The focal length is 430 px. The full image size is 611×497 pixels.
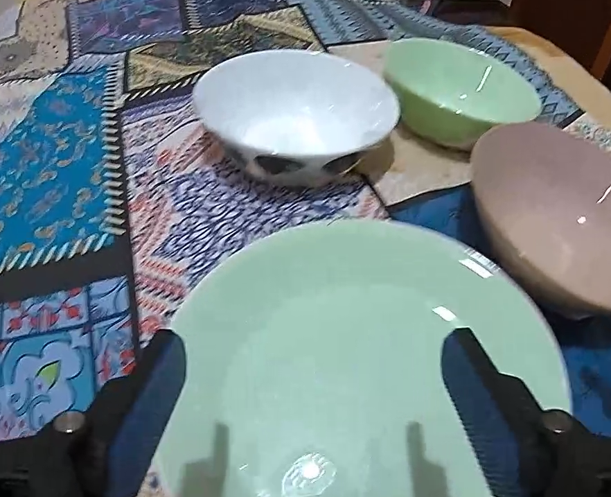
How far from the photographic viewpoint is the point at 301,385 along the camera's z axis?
0.632 feet

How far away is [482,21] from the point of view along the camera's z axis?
1837 millimetres

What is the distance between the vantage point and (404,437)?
176mm

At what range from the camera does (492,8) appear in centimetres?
193.4

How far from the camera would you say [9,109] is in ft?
1.405

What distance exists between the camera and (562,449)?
0.062m

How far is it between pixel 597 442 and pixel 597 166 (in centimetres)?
27.3

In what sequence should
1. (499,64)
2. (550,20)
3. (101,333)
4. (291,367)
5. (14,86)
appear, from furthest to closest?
(550,20) > (14,86) > (499,64) > (101,333) > (291,367)

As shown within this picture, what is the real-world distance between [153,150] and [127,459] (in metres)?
0.285

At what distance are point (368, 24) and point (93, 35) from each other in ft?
1.355

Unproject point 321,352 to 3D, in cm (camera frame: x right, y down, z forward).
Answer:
(0.7, 5.1, 20.3)

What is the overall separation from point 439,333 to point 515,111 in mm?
233

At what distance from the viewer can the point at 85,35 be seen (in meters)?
0.532

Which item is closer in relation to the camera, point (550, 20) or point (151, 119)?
point (151, 119)

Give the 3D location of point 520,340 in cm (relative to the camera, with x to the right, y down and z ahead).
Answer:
(10.7, 4.7, 19.0)

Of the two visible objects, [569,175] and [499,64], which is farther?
[499,64]

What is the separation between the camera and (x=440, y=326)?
8.21 inches

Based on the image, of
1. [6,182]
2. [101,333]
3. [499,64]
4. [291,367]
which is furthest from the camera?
[499,64]

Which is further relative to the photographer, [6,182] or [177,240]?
[6,182]

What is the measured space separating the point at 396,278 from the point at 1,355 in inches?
9.51

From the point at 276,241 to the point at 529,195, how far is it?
185mm

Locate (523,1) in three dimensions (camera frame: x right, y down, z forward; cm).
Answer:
(116.1, -130.4, 176.8)

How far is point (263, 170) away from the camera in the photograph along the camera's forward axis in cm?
26.3
